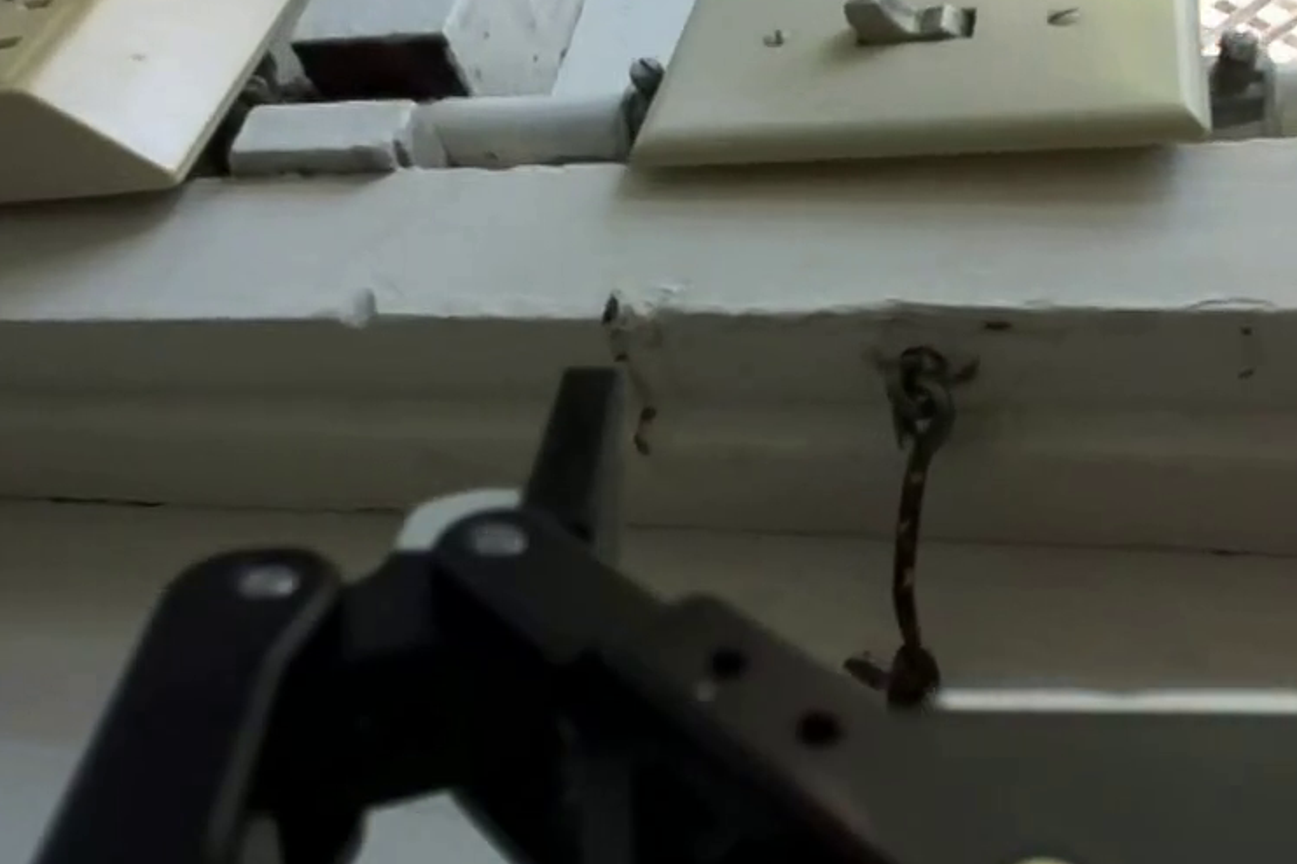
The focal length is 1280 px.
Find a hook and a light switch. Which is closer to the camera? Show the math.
Hook: at (908, 529), depth: about 23.6 cm
Light switch: at (922, 48), depth: about 26.1 cm
Depths: 23.6 < 26.1
Answer: hook
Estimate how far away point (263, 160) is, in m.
0.295
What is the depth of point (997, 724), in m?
0.090
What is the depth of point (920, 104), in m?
0.249
